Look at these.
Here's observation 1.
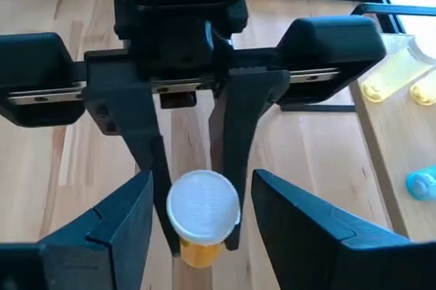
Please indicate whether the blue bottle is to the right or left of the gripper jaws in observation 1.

right

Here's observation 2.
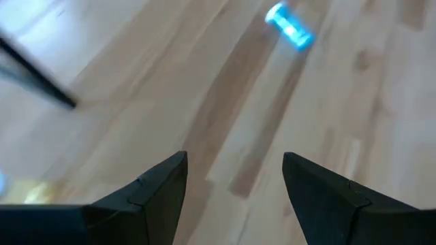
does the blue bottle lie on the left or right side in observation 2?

right

